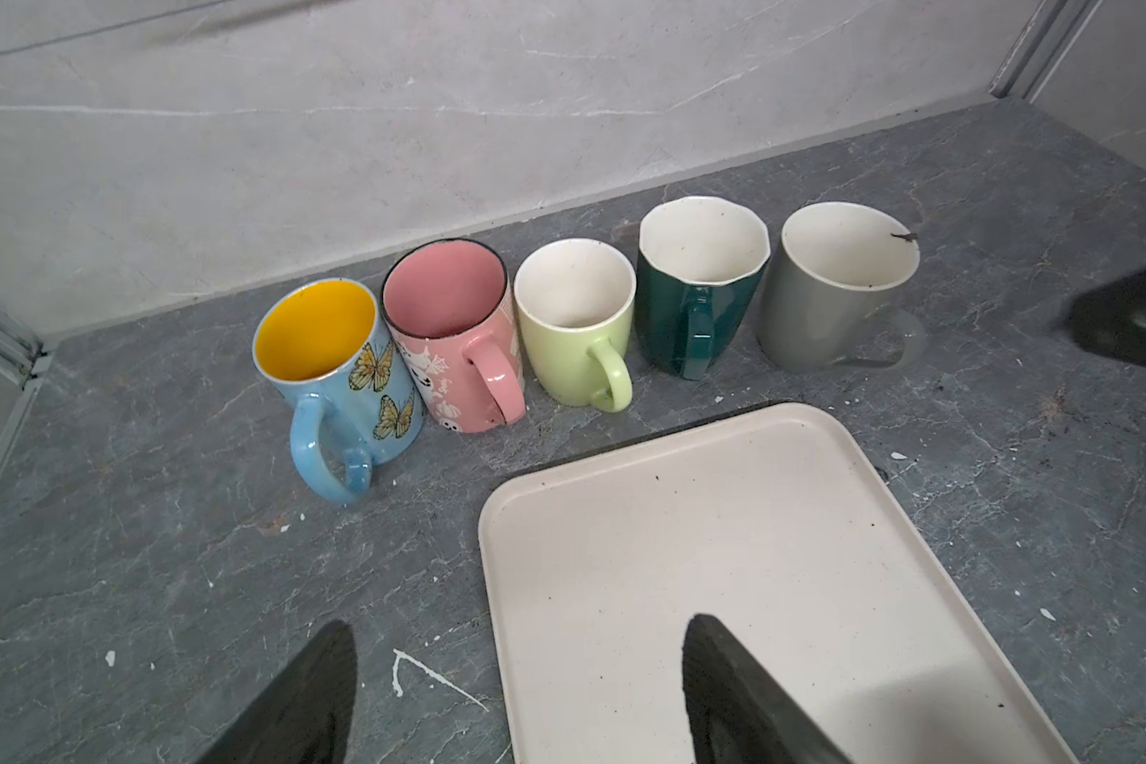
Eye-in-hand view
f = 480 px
Q: In a list sorted by increasing x-coordinate, would an object exactly at the image centre come before or after the blue butterfly mug at [340, 416]?
A: After.
Q: If the photo is rotated 90 degrees clockwise, which ends up farther right: the blue butterfly mug at [340, 416] or the pale green mug at [573, 282]?
A: The pale green mug.
Q: Sorting detections by x descending, would the grey mug at [845, 259] come before or after an object sitting exactly at the image centre?
A: Before.
Q: A crop window starts centred on the image; to bring it closer to the grey mug at [845, 259], should it slide right or left?
A: Right.
Q: Suppose the image is a map with north at the bottom. Is the blue butterfly mug at [340, 416] north of the pink mug at [445, 291]?
A: Yes.
